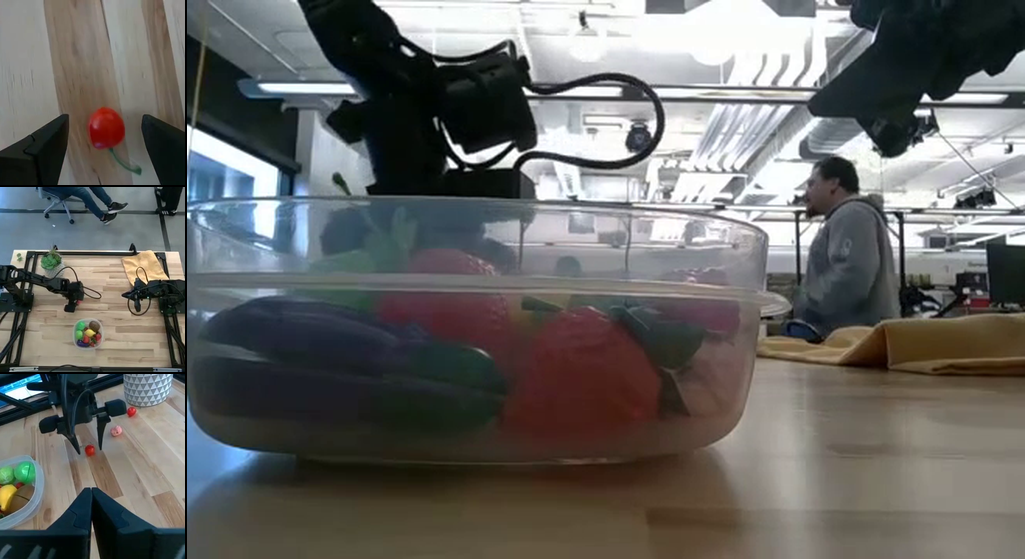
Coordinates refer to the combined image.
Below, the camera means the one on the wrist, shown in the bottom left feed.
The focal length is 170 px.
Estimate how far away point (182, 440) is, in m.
0.380
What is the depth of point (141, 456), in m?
0.380
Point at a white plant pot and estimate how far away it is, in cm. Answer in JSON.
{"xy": [146, 387], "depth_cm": 45.7}
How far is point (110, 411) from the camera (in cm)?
33.8
